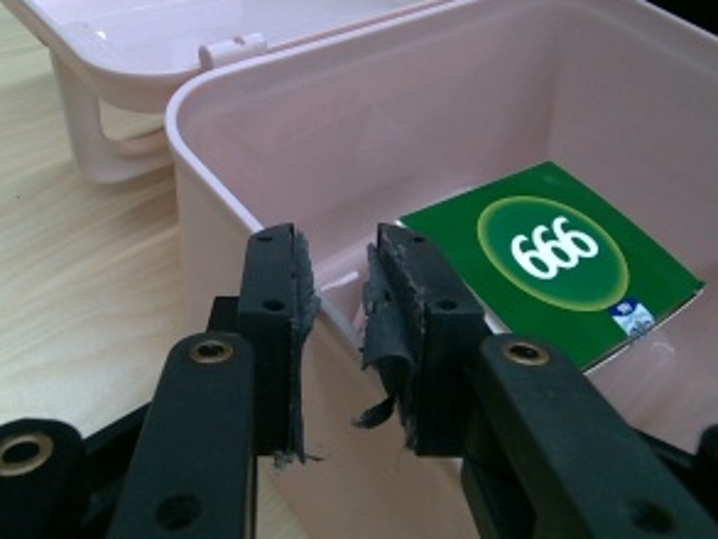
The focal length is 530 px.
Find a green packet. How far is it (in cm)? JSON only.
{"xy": [574, 278], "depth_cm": 18.1}
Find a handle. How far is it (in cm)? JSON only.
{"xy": [113, 160], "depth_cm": 25.7}
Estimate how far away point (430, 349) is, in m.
0.077
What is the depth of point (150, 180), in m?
0.298
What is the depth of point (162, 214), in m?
0.283
